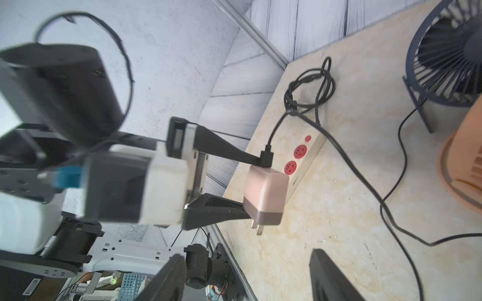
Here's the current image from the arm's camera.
Distance from the claw tips to the power strip near (305, 158) is estimated at 350 mm.
The pink plug adapter near (265, 195) lies roughly 54 mm from the fingertips.
